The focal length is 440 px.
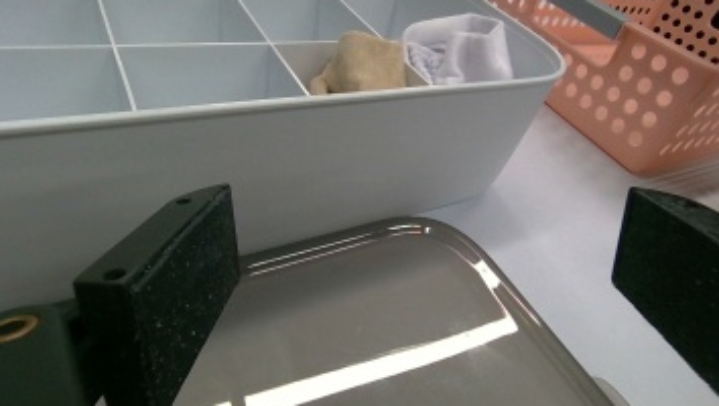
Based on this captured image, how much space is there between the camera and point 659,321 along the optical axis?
0.079 meters

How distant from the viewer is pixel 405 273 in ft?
0.618

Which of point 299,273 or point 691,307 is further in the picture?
point 299,273

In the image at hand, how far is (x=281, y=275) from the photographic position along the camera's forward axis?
0.176 metres

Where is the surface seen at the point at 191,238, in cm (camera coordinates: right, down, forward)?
(-2.9, 0.6, 7.8)

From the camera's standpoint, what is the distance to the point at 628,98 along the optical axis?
282 millimetres

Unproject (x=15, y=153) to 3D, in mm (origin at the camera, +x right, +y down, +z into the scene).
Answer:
(-78, -11, 103)

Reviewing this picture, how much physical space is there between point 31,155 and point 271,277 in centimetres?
9.0

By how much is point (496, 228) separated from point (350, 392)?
0.120 m

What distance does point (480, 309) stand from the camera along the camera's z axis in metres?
0.181

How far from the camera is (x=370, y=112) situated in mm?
146

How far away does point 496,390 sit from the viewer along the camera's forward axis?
0.157 metres

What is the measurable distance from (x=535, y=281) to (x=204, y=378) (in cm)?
14.8

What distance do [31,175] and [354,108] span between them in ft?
0.286

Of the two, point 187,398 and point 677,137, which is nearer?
point 187,398

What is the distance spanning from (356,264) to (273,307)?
0.040m

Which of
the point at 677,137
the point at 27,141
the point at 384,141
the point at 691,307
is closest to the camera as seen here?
the point at 691,307

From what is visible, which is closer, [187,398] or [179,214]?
[179,214]

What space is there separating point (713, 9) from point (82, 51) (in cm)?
57.9

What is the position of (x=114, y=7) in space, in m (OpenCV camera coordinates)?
(-0.126, -0.101, 0.232)

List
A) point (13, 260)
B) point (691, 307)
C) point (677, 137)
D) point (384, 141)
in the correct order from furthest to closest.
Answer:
point (677, 137), point (384, 141), point (13, 260), point (691, 307)

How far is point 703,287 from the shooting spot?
2.70 inches

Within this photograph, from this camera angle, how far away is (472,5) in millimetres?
249
